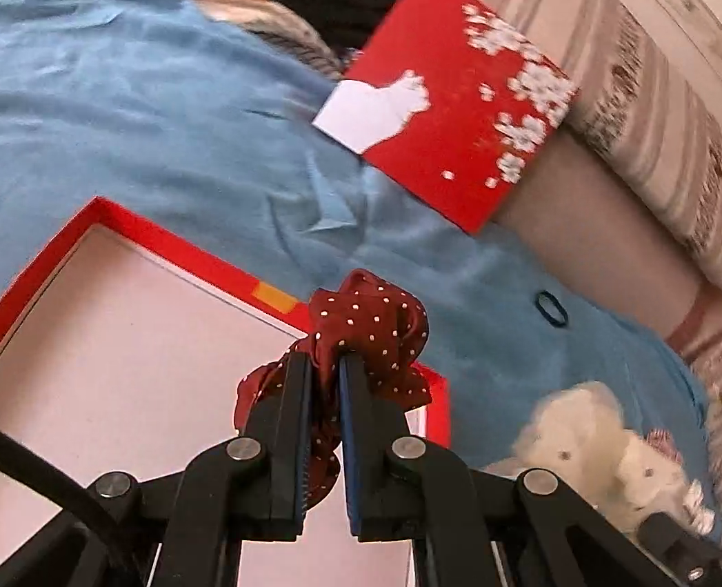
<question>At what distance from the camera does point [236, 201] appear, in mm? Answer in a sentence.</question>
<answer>In camera coordinates, point [236, 201] has a depth of 304 mm.</answer>
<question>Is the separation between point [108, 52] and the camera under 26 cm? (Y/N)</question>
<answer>N</answer>
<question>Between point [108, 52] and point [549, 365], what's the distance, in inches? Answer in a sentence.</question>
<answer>The actual distance between point [108, 52] and point [549, 365] is close to 22.7 in.</answer>
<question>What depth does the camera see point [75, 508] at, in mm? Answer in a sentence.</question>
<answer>The distance between the lens and point [75, 508] is 48 mm.</answer>
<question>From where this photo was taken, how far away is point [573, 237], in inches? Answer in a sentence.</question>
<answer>The distance from the camera to point [573, 237] is 23.8 in.</answer>
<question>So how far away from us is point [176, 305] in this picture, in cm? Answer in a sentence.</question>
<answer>Relative to the camera, point [176, 305] sits at a depth of 23.0 cm.</answer>
